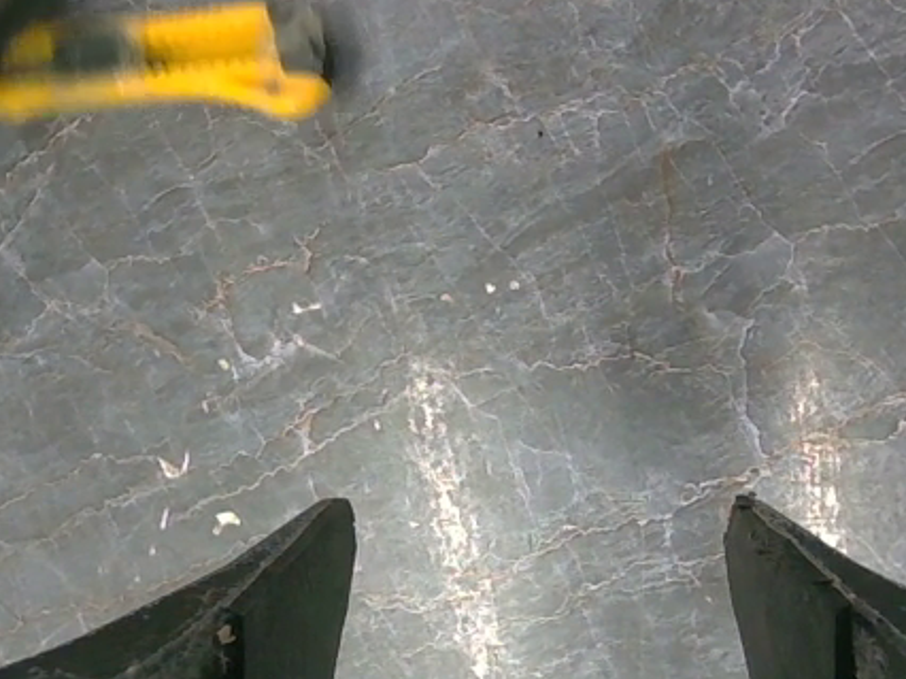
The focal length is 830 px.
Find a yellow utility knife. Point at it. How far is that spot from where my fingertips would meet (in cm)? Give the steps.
Where the fingertips would meet: at (536, 522), depth: about 14.9 cm
Yellow utility knife: at (258, 56), depth: about 23.0 cm
Ahead = object depth - fingertip depth = 23.0 - 14.9 = 8.1 cm
Right of the fingertips: about -7.9 cm
Down from the fingertips: about -12.0 cm
Total distance = sqrt(ahead^2 + right^2 + down^2) = sqrt(8.1^2 + (-7.9)^2 + (-12.0)^2) = 16.5 cm
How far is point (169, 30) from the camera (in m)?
0.236
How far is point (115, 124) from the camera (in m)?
0.252
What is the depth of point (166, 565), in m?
0.280
